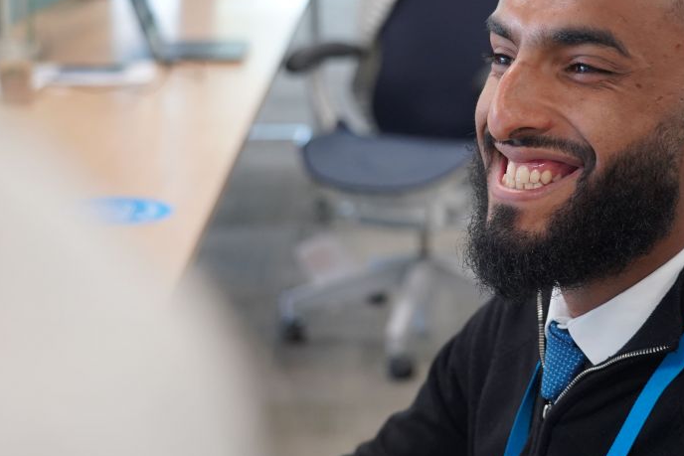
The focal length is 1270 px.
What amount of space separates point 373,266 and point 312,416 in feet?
1.94

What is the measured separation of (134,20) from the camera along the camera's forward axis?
371 cm

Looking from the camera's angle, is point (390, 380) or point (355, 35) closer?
point (390, 380)

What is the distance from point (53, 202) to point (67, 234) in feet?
0.03

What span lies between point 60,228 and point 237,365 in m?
0.09

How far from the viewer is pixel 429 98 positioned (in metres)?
3.40

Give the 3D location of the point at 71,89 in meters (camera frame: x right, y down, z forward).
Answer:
(-0.59, -0.30, 2.79)

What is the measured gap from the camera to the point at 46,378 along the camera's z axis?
1.10 feet

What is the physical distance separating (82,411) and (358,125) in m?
4.83

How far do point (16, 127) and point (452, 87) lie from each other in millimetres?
3046

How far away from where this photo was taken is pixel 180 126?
2.52 meters

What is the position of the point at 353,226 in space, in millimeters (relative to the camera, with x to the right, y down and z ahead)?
(38, -7, 4112)

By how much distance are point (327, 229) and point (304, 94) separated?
1.86 metres

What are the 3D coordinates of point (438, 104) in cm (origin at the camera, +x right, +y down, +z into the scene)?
(26, -33, 340)

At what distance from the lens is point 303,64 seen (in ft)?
11.0

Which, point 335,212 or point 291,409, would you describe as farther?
point 335,212

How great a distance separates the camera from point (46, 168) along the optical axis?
0.36 m

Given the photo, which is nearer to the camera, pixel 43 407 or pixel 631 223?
pixel 43 407

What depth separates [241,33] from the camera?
3.48 metres

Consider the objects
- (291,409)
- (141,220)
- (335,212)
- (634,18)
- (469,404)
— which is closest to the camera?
(634,18)

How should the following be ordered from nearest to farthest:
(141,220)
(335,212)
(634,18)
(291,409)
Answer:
(634,18) < (141,220) < (291,409) < (335,212)

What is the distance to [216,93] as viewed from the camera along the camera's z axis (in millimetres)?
2798

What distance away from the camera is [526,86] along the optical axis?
1030mm
